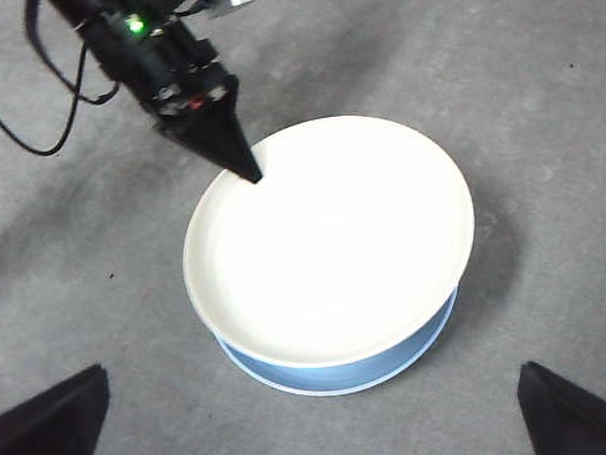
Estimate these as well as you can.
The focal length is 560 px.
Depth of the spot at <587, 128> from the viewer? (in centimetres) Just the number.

48.2

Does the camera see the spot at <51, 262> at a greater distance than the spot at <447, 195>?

Yes.

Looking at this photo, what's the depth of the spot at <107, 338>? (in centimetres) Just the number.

47.0

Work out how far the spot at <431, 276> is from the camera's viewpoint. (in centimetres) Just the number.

36.0

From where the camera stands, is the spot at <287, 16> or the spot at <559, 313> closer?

spot at <559, 313>

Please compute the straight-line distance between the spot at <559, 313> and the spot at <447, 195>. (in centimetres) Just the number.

12.5

